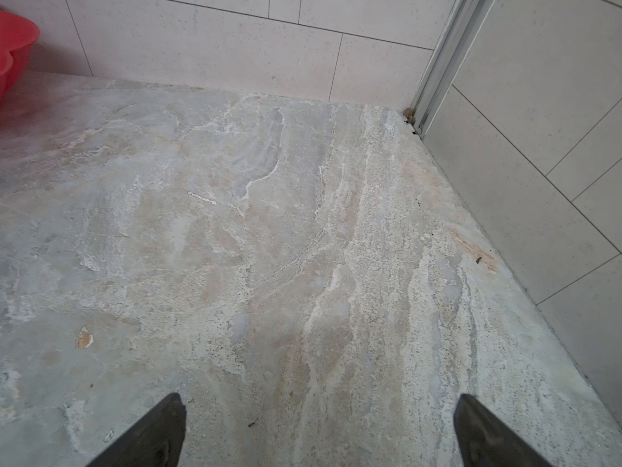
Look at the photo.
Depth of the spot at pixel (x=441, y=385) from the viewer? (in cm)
From the lens, the spot at pixel (x=441, y=385) is about 18.1 centimeters away.
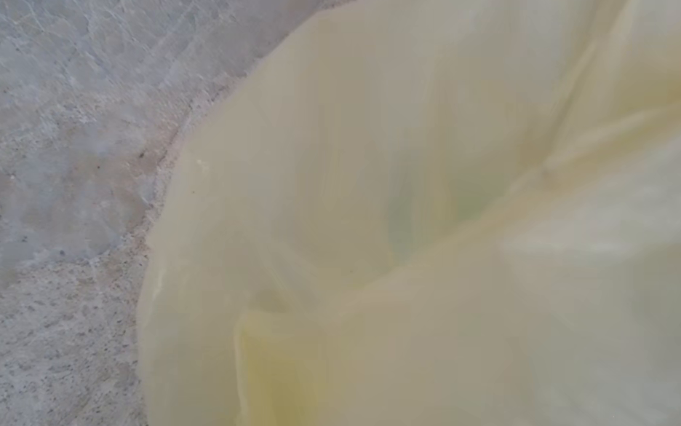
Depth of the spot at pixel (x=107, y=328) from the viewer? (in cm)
From the lens, the spot at pixel (x=107, y=328) is about 14.1 centimeters away.
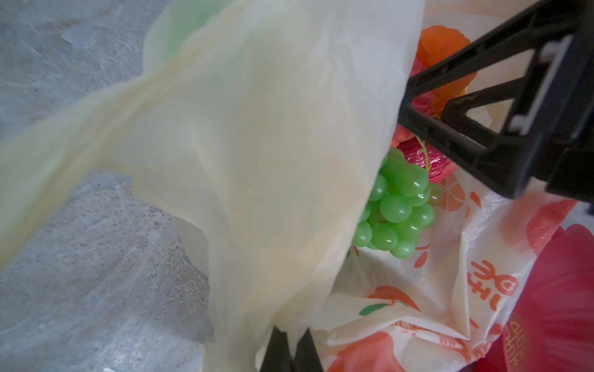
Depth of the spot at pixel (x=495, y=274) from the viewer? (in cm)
From the lens, the spot at pixel (x=495, y=274) is about 15.2 centimeters away.
